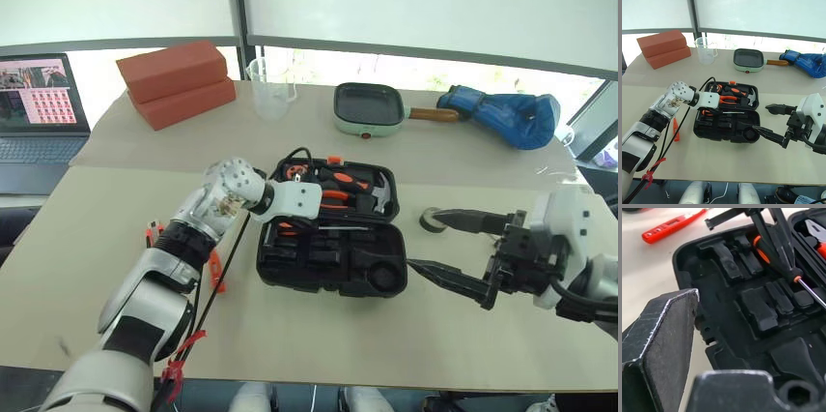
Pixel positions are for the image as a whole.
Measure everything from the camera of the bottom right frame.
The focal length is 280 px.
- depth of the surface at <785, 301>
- approx. 282 millimeters
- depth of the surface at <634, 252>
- approx. 374 millimeters
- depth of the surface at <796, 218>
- approx. 360 millimeters
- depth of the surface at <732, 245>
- approx. 342 millimeters
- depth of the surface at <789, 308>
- approx. 275 millimeters
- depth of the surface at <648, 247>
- approx. 380 millimeters
